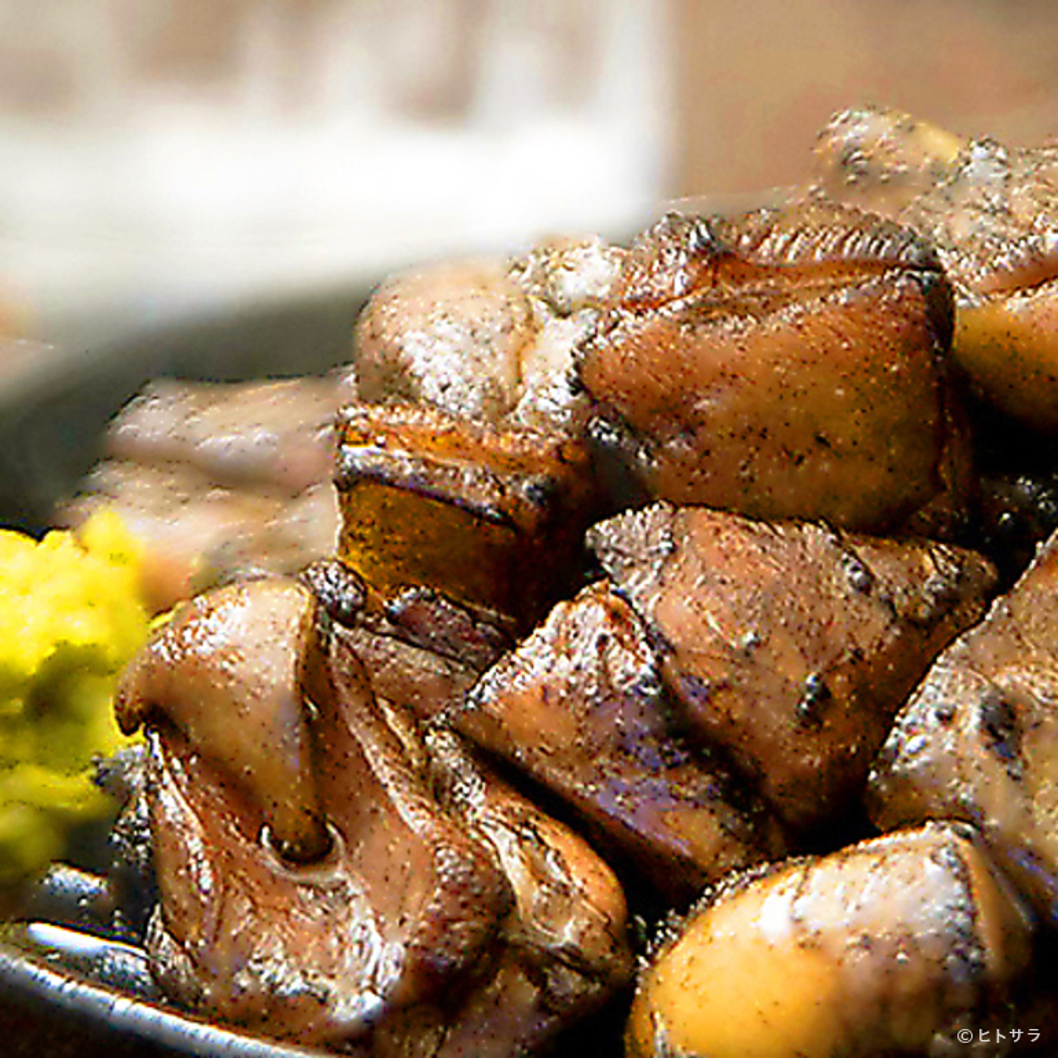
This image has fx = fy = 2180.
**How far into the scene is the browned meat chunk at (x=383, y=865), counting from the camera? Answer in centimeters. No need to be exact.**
16 centimetres

